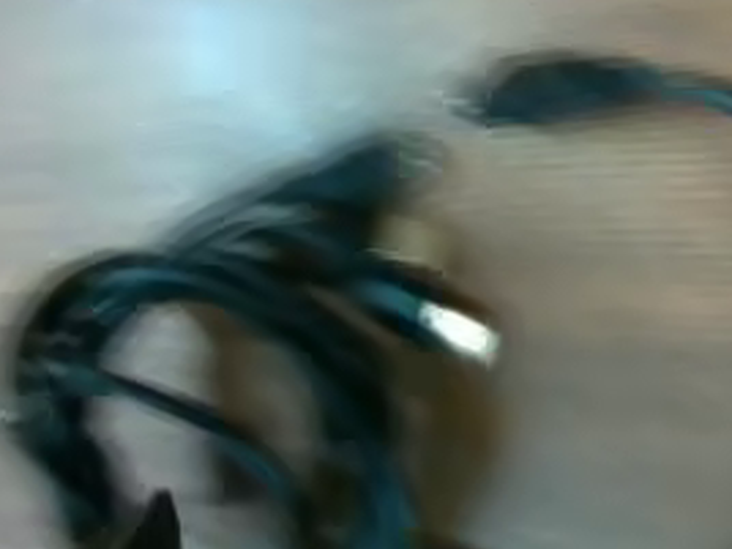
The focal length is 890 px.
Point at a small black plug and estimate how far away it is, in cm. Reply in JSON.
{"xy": [550, 86], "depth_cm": 21.2}
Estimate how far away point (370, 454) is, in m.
0.22
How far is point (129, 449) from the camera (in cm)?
27.1
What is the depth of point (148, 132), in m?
0.26
